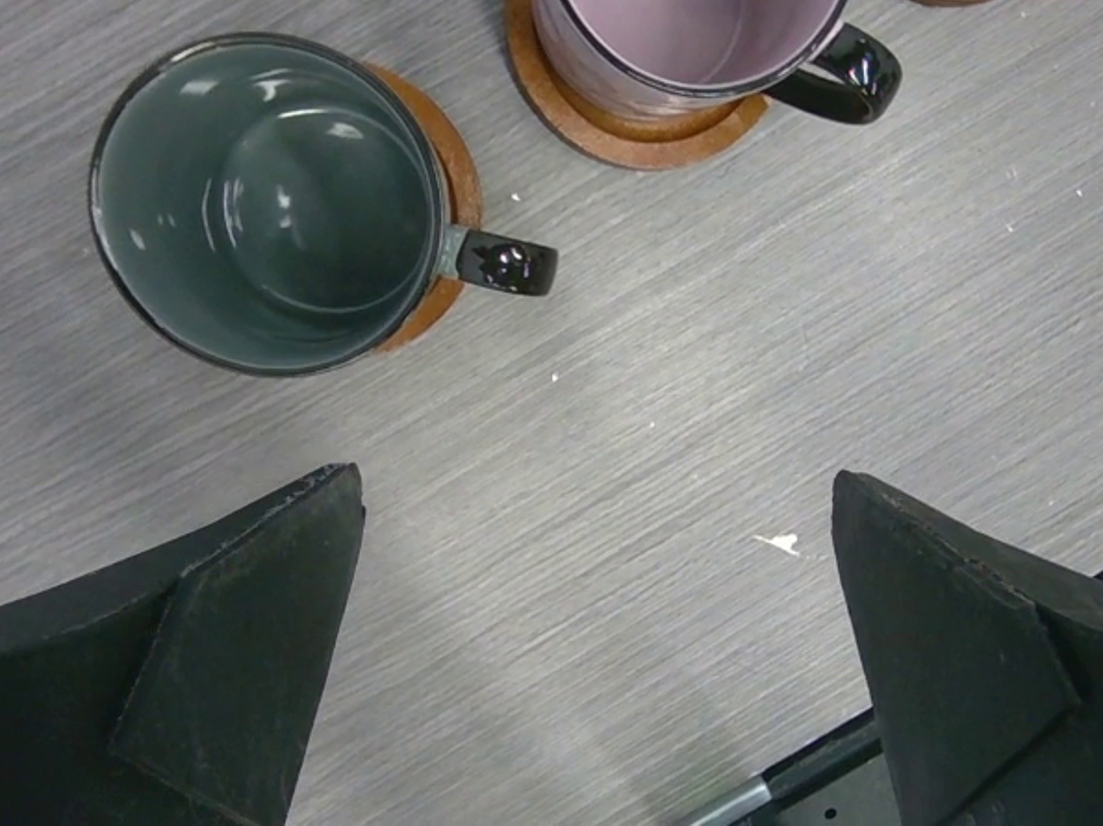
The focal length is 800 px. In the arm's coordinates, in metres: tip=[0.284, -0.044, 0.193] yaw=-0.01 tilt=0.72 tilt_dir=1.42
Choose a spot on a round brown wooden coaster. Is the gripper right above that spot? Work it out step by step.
Round brown wooden coaster: at (659, 145)
Where the gripper would land: (545, 358)
Gap right in the image ~ 0.043 m
Gap up in the image ~ 0.082 m
Image right, in the arm's axes = (cos(yaw), sin(yaw)) = (cos(-0.01), sin(-0.01)) = (1.000, -0.010)
Image up, in the arm's axes = (-sin(yaw), cos(yaw)) = (0.010, 1.000)
Move = gap right * image right + gap up * image up = 0.043 * (1.000, -0.010) + 0.082 * (0.010, 1.000) = (0.044, 0.082) m
New position = tip + move = (0.284, -0.044) + (0.044, 0.082) = (0.328, 0.038) m
Length of the move = sqrt(0.044**2 + 0.082**2) = 0.093 m
Lined up (within 0.02 m)? 0.093 >= 0.02, so no
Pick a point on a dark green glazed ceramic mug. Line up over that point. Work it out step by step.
Dark green glazed ceramic mug: at (277, 237)
Where the gripper would land: (545, 358)
Gap right in the image ~ -0.096 m
Gap up in the image ~ 0.047 m
Image right, in the arm's axes = (cos(yaw), sin(yaw)) = (cos(-0.01), sin(-0.01)) = (1.000, -0.010)
Image up, in the arm's axes = (-sin(yaw), cos(yaw)) = (0.010, 1.000)
Move = gap right * image right + gap up * image up = -0.096 * (1.000, -0.010) + 0.047 * (0.010, 1.000) = (-0.096, 0.048) m
New position = tip + move = (0.284, -0.044) + (-0.096, 0.048) = (0.188, 0.004) m
Length of the move = sqrt((-0.096)**2 + 0.048**2) = 0.107 m
Already lined up (within 0.02 m)? 0.107 >= 0.02, so no
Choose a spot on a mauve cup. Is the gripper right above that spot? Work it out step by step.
Mauve cup: at (686, 21)
Where the gripper would land: (545, 358)
Gap right in the image ~ 0.053 m
Gap up in the image ~ 0.127 m
Image right, in the arm's axes = (cos(yaw), sin(yaw)) = (cos(-0.01), sin(-0.01)) = (1.000, -0.010)
Image up, in the arm's axes = (-sin(yaw), cos(yaw)) = (0.010, 1.000)
Move = gap right * image right + gap up * image up = 0.053 * (1.000, -0.010) + 0.127 * (0.010, 1.000) = (0.054, 0.126) m
New position = tip + move = (0.284, -0.044) + (0.054, 0.126) = (0.338, 0.082) m
Length of the move = sqrt(0.054**2 + 0.126**2) = 0.137 m
Lined up (within 0.02 m)? 0.137 >= 0.02, so no
